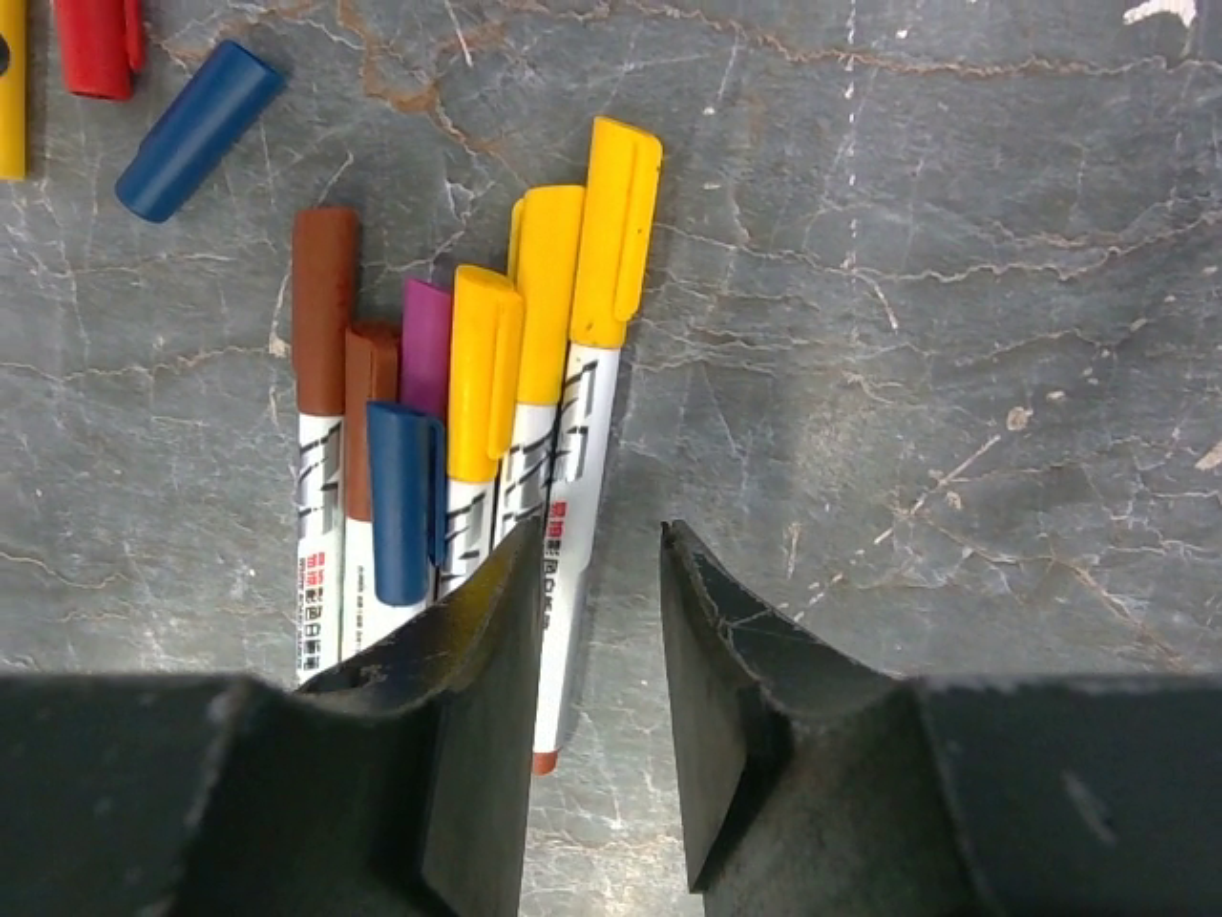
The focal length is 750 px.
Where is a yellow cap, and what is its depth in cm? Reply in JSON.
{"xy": [485, 344], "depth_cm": 14.2}
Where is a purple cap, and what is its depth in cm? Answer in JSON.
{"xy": [426, 304], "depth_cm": 14.4}
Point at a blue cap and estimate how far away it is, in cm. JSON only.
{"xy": [231, 90], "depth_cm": 14.0}
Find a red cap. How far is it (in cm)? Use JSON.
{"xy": [117, 42], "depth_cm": 14.5}
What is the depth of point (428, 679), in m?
0.07
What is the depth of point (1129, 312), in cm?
13.7
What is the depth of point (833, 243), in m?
0.14
